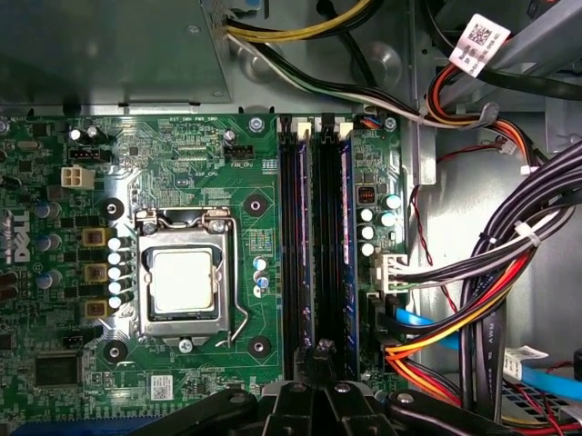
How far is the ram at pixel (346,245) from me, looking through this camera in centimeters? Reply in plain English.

I'd estimate 17.8 cm.

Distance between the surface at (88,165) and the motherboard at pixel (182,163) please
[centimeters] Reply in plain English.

I get 4.9 cm.

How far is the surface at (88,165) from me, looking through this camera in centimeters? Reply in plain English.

Looks like 18.8 cm.

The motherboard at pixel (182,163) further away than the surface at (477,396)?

yep

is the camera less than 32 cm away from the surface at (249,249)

yep

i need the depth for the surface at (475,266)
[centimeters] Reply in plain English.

14.9 cm or so.

